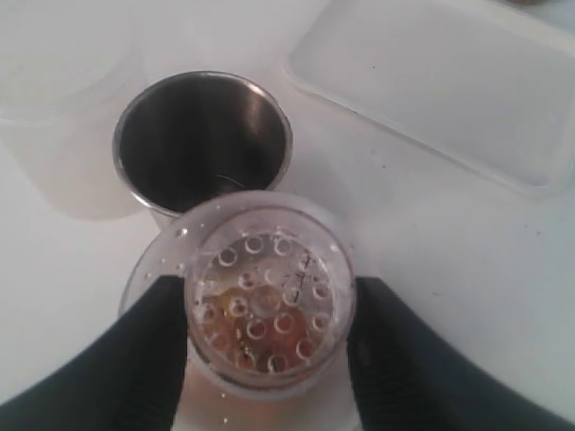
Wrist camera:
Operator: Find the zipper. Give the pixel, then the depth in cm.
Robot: Not in the image
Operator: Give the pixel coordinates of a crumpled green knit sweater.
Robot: Crumpled green knit sweater not visible
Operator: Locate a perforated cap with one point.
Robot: (267, 297)
